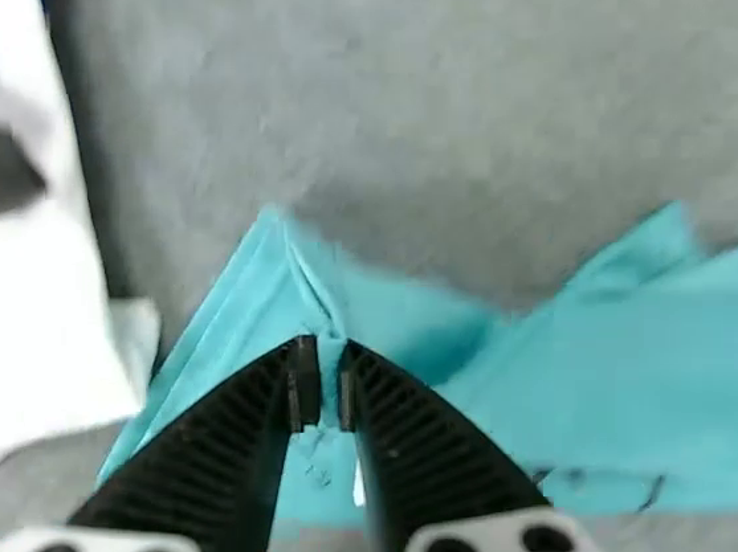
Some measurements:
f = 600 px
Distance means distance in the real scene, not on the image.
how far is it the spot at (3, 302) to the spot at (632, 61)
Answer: Straight line: 27.8 cm.
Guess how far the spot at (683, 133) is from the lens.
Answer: 27.5 cm from the camera.
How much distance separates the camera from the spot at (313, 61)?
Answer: The spot at (313, 61) sits about 24.9 cm away.
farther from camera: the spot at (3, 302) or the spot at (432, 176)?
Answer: I think the spot at (432, 176).
